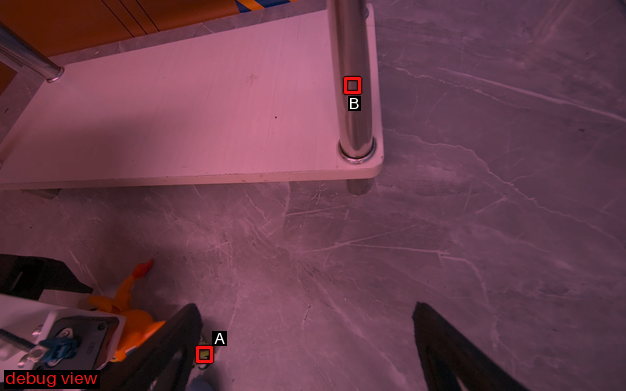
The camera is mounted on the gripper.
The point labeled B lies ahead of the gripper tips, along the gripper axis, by 6.3 centimetres.
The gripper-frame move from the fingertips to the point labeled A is 9.0 centimetres left, 11.8 centimetres down and 4.9 centimetres forward.
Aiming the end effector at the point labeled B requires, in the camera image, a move up.
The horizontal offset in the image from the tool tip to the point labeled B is 2.3 centimetres right.
